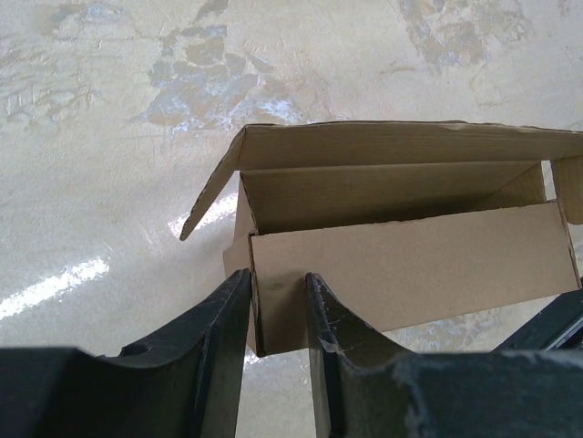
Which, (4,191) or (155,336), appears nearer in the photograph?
(155,336)

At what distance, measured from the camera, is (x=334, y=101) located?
0.890 ft

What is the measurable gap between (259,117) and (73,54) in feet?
0.408

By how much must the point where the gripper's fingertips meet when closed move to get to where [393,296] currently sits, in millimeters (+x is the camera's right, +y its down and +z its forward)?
(52, 9, 13)

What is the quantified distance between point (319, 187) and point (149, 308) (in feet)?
0.421

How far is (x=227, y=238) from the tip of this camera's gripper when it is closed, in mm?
95

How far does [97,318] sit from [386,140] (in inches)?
7.42

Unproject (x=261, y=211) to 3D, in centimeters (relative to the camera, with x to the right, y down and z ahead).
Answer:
(-1.9, -0.6, 18.6)

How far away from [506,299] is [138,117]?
9.51 inches

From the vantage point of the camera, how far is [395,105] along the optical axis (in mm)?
286

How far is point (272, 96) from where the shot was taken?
258 millimetres

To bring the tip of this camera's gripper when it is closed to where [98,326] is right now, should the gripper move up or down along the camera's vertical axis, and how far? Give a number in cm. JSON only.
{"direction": "down", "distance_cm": 3.7}

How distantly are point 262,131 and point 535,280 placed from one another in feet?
0.532

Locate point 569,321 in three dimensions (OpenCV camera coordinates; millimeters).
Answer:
(234, 86, 302)

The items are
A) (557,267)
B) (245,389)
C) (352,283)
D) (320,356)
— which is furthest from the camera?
(245,389)

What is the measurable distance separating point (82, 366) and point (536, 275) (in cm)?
21.0

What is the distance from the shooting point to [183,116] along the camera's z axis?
0.782ft

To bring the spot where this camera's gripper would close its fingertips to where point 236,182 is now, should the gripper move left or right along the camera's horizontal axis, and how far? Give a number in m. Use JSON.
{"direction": "left", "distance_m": 0.033}

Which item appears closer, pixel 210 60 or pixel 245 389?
pixel 245 389

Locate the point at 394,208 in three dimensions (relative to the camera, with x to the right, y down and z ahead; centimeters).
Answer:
(5.9, -0.8, 21.6)

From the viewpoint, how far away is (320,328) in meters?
0.089

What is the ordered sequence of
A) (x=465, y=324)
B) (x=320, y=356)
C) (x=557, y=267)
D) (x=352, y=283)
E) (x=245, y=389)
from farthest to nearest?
(x=465, y=324), (x=245, y=389), (x=557, y=267), (x=352, y=283), (x=320, y=356)

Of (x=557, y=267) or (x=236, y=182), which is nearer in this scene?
(x=557, y=267)

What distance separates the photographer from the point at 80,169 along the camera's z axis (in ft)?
0.710

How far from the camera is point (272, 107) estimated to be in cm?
25.7

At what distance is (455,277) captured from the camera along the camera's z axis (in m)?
0.171

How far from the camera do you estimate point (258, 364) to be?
0.745ft
